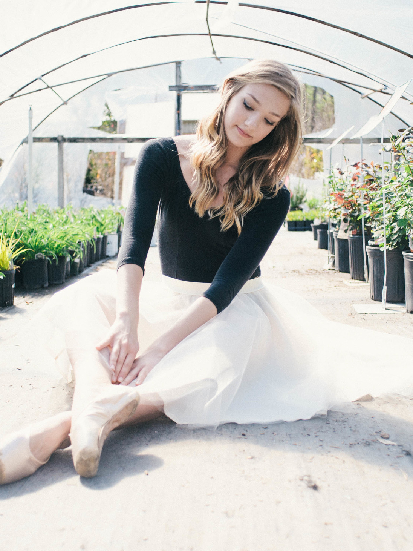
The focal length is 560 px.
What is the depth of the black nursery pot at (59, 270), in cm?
542.2
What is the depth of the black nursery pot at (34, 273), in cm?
509.0
